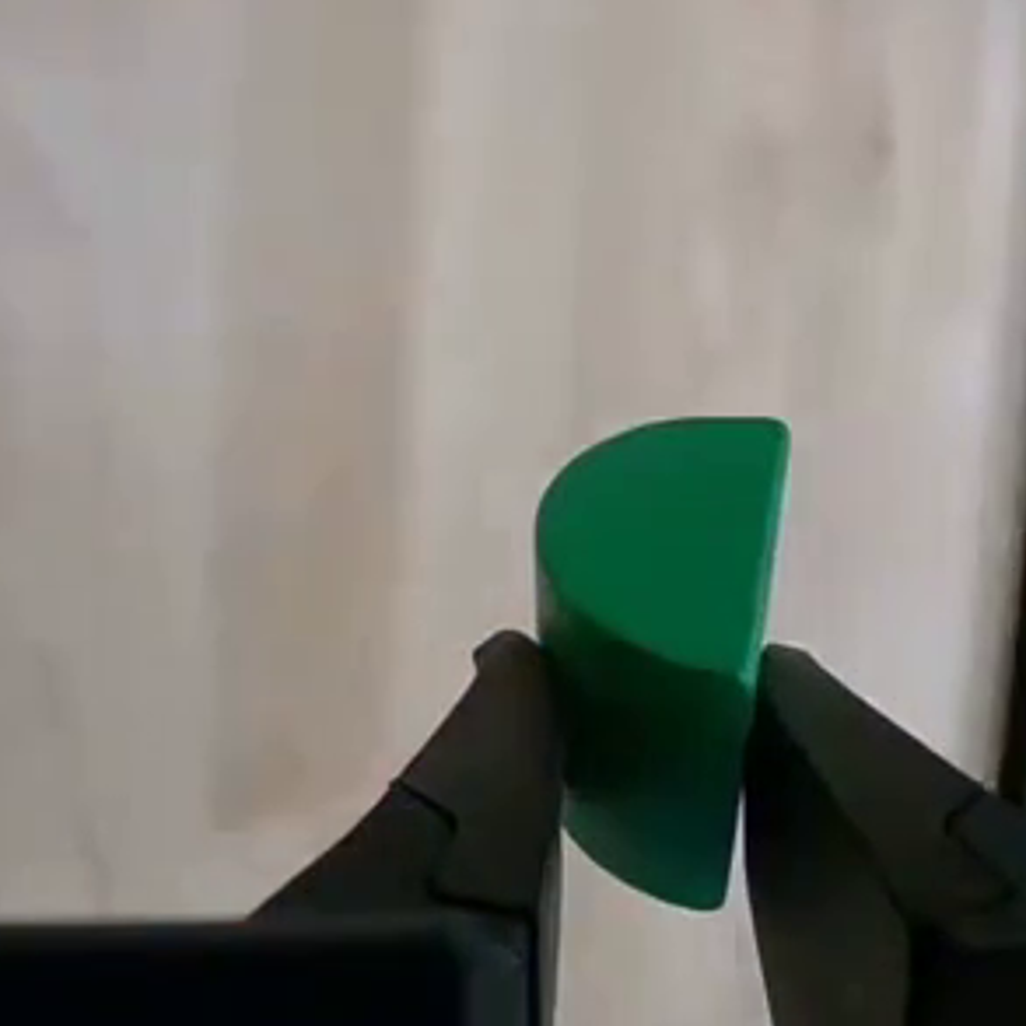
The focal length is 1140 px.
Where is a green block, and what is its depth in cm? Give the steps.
Location: (660, 509)
Endpoints: (610, 869), (672, 421)
Span in pixels = √((672 - 610)² + (869 - 421)²) = 452 px
True span ≈ 4.5 cm
Depth = focal length · true span / span in pixels = 1140 · 4.5 / 452 = 11.3 cm
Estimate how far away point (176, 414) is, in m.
0.234
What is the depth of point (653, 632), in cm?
9.7
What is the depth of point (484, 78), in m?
0.273
